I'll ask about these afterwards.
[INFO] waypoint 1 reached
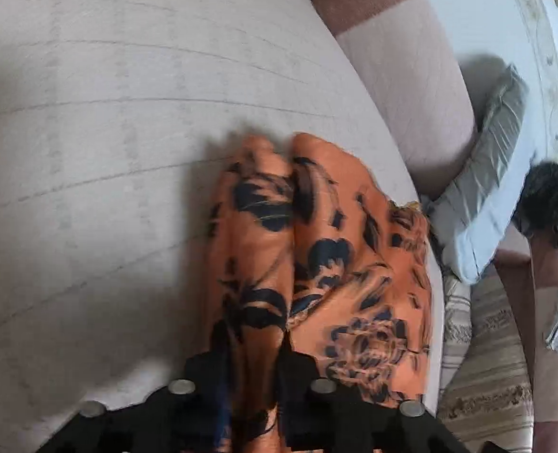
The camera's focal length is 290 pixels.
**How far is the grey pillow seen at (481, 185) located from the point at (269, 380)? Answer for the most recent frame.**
63.9 centimeters.

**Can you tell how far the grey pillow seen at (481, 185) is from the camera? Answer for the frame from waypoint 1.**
52.6 centimeters.

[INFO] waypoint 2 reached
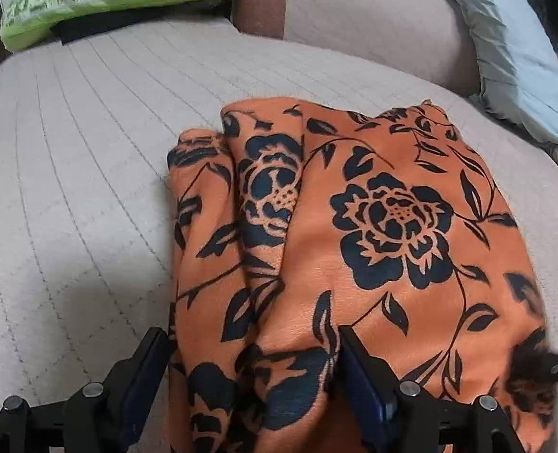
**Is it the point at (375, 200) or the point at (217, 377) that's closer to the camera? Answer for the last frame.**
The point at (217, 377).

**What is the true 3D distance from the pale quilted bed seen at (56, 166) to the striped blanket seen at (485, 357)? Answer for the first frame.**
94.2 centimeters.

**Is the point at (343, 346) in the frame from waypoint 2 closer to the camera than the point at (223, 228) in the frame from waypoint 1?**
Yes.

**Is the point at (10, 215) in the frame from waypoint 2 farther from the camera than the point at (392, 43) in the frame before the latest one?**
No.

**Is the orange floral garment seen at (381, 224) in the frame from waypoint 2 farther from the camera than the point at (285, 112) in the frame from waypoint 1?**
No.

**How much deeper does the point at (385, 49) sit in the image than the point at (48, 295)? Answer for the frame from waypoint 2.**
35.8 centimeters.

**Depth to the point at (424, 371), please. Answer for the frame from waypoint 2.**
9.6 centimeters.

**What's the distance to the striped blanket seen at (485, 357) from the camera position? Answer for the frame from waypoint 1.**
61.7 centimeters.

